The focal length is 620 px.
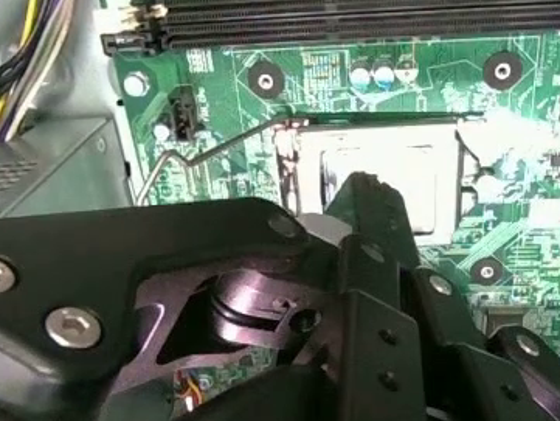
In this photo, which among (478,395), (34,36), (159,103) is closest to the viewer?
(478,395)

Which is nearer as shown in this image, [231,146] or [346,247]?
[346,247]

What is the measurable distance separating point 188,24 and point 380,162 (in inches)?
2.95

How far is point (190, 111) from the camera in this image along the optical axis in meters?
0.21

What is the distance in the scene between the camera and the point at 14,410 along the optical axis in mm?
69

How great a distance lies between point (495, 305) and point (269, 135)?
0.356 feet

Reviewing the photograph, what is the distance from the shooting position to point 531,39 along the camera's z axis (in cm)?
18.6

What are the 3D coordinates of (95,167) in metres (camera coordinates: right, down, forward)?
(-0.062, -0.014, 0.214)

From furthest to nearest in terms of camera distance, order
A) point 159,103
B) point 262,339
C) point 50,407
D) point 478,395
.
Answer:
1. point 159,103
2. point 262,339
3. point 478,395
4. point 50,407

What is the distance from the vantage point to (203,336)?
4.34 inches

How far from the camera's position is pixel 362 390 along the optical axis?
77 millimetres

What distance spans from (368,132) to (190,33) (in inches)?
2.53

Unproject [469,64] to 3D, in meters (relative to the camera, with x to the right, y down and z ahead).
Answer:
(0.060, -0.046, 0.192)

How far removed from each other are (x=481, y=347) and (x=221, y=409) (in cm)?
5.6

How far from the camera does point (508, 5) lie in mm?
178

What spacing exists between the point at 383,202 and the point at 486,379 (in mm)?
67

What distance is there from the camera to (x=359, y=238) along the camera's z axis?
0.411 ft

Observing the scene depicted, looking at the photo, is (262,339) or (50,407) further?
(262,339)

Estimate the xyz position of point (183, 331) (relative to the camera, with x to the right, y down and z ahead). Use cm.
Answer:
(-1.7, 2.2, 10.9)

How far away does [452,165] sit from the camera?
20.3 cm

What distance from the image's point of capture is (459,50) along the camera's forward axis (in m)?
0.19

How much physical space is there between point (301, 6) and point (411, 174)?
64 mm

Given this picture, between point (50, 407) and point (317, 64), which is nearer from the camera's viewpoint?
point (50, 407)
